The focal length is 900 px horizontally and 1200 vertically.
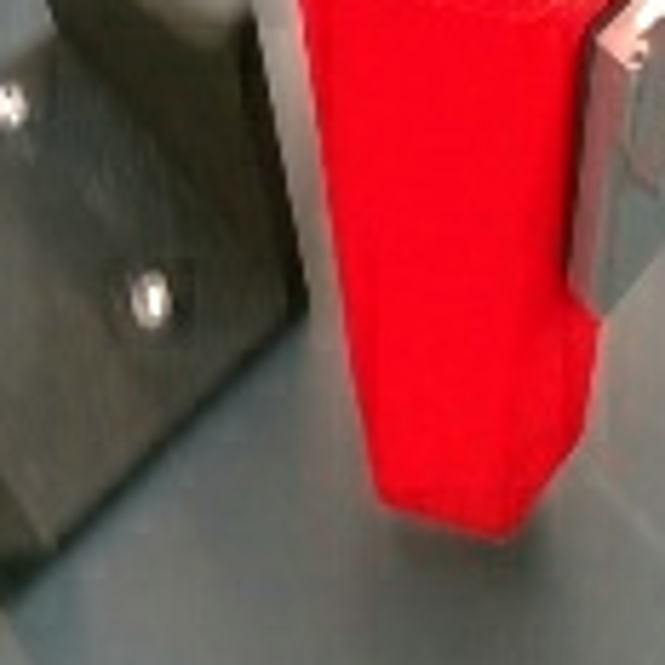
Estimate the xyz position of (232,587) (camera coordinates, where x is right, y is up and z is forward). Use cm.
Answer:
(-2.2, -4.3, 20.6)

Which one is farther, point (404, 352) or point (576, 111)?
point (404, 352)

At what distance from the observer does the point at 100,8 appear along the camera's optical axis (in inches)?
9.51

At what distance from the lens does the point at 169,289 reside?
0.761 feet

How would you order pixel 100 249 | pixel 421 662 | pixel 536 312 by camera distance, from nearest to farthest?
1. pixel 536 312
2. pixel 421 662
3. pixel 100 249

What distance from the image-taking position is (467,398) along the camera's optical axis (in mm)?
150

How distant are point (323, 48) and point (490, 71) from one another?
22 mm

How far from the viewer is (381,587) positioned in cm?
20.1

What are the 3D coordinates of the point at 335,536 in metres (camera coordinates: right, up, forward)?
(0.001, -0.035, 0.208)

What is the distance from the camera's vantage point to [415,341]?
0.146m

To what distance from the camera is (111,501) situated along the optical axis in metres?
0.220

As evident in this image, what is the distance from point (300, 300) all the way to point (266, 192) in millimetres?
32

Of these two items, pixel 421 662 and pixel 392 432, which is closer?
pixel 392 432

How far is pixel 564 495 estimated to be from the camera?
0.204 metres

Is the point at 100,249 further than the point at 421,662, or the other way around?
the point at 100,249

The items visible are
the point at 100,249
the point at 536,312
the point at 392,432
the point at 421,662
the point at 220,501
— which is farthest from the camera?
the point at 100,249

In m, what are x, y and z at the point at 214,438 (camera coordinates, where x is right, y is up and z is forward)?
(-0.028, -0.019, 0.224)

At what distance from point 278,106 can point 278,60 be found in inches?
0.62

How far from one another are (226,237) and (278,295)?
2.2cm

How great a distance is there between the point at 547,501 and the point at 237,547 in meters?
0.072

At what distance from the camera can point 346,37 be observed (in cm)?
11.2

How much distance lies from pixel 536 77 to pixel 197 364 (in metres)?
0.136

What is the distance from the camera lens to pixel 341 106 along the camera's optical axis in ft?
0.396
